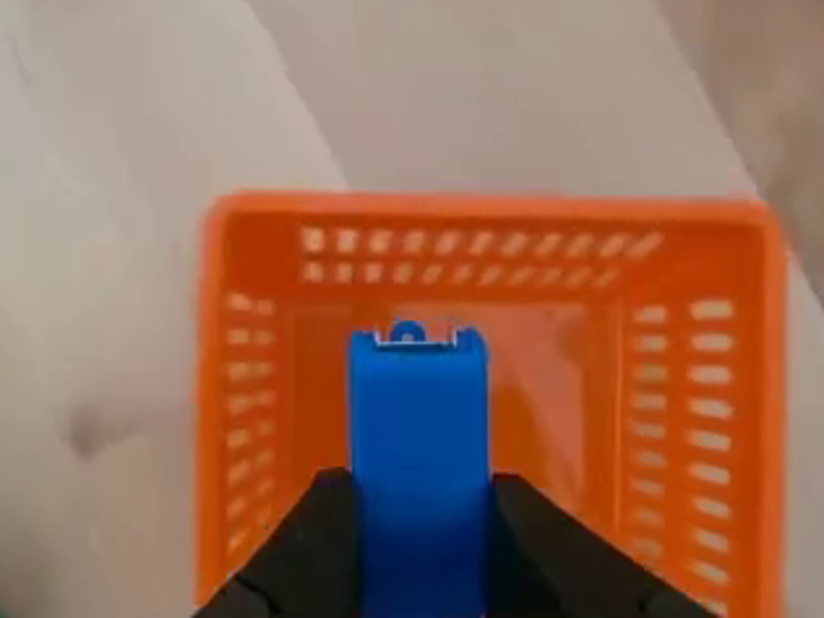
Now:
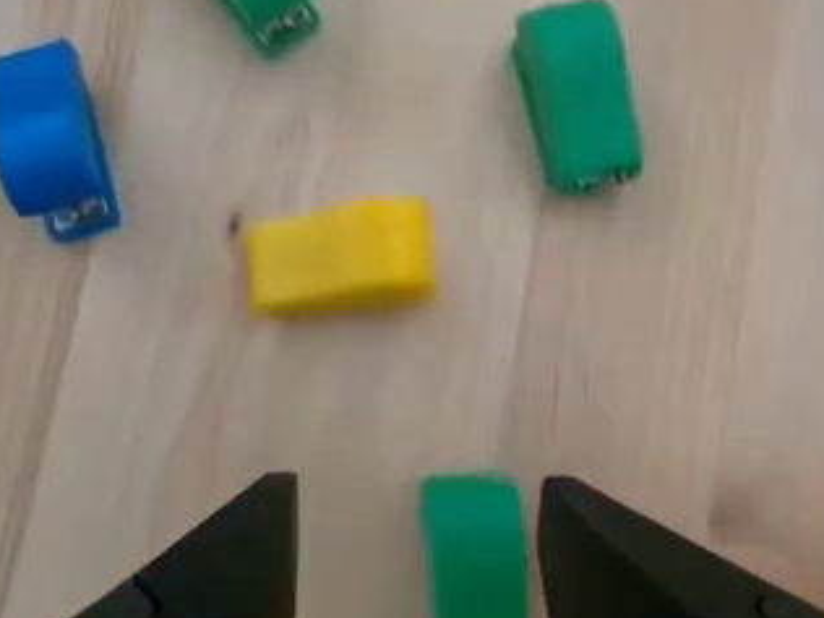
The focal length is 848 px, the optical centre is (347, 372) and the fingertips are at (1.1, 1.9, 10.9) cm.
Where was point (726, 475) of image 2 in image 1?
[71, 400]
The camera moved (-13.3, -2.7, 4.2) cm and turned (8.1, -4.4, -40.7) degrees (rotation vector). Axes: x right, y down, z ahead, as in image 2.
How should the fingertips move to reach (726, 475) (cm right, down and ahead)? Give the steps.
Same point in image 1: (71, 400)
Lens distortion: small
Without the rotation = (71, 400) rotated by (-8.1, 4.4, 40.7) degrees = (143, 347)
Shift in x = 143 − 726 = -583 px
Pixels from centre = 143 − 347 = -204 px
Depth = (focal length × move right − pixels from centre × move ahead) ÷ shift = (848 × (-13.3) − (-204) × 4.2) ÷ (-583) = (-11278.4 − (-856.8)) ÷ (-583) = -10421.6 ÷ (-583) = 17.9 cm
Right of the camera = (x − centre x) × depth ÷ focal length = (726 − 347) × 17.9 ÷ 848 = 8.0 cm
Down from the camera = (y − centre y) × depth ÷ focal length = (475 − 372) × 17.9 ÷ 848 = 2.2 cm
From the fingertips = (right, down, depth) − fingertips = (8.0, 2.2, 17.9) − (1.1, 1.9, 10.9) = (6.9, 0.3, 7.0) cm
Between the fingers? no
